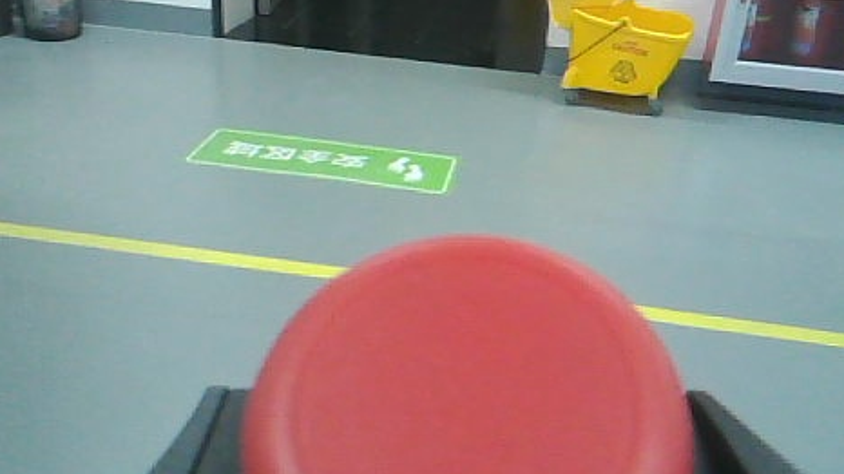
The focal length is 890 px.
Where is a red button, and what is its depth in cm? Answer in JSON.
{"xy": [468, 422], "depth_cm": 8.3}
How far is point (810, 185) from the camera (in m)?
2.83
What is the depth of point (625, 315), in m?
0.10
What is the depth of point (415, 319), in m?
0.09
